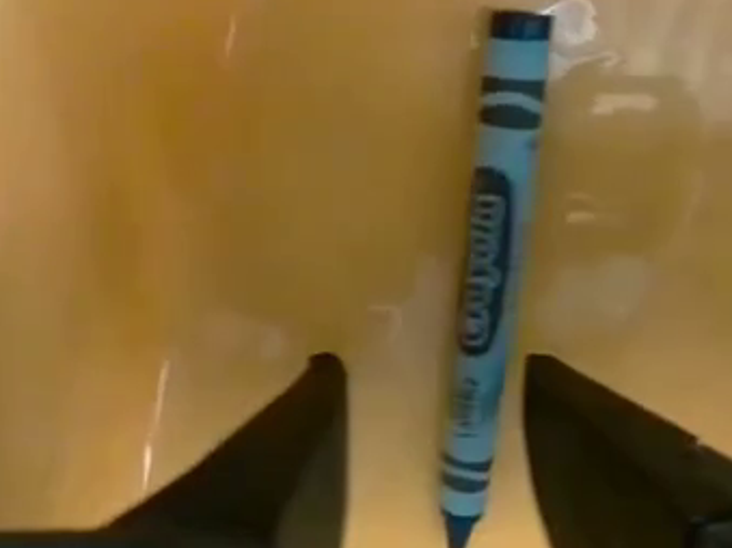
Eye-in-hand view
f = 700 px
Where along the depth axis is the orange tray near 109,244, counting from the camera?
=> The orange tray near 109,244 sits about 9.1 cm away.
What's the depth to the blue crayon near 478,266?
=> 10.1 cm, roughly.
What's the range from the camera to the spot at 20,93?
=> 6.7 cm, roughly.
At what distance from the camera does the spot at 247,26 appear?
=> Looks like 9.3 cm.
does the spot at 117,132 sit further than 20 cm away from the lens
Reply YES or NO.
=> NO
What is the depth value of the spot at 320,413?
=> It's about 8.2 cm away.
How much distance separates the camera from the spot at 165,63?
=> 8.9 cm from the camera.
